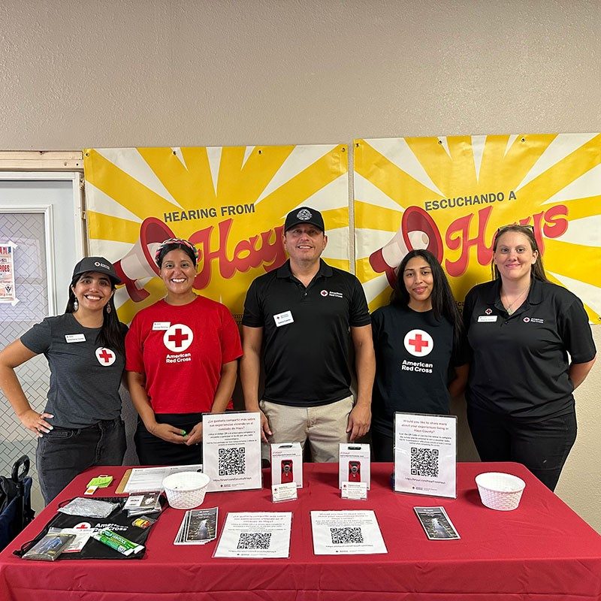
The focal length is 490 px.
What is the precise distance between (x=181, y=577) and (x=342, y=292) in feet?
4.36

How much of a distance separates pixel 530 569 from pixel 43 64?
2.76m

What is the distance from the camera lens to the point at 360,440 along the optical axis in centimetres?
241

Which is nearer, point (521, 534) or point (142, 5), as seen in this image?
point (521, 534)

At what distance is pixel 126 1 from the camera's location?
2320mm

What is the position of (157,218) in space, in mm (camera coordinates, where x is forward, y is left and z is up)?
(2393, 695, 396)

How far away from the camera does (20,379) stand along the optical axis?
8.16 ft

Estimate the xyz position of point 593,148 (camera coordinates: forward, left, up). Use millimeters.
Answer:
(2400, -1426, 741)

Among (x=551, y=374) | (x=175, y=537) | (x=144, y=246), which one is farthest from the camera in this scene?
(x=144, y=246)

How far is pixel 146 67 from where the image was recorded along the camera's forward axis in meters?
2.35

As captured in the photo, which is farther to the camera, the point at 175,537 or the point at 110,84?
the point at 110,84

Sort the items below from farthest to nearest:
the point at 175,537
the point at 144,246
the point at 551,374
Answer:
1. the point at 144,246
2. the point at 551,374
3. the point at 175,537

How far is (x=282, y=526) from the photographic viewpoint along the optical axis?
134cm

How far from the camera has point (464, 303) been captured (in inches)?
91.4

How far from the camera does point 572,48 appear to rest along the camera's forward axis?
2398 mm

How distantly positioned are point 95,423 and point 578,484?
2.35 meters

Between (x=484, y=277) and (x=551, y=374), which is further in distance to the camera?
(x=484, y=277)

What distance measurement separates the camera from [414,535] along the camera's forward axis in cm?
130

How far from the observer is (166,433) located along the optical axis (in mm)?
2049

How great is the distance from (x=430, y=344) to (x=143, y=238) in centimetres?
145

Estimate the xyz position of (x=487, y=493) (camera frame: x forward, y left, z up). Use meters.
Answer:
(1.43, -0.54, -0.56)

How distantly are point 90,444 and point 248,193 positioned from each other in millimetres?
1321

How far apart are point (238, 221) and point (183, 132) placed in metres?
0.50
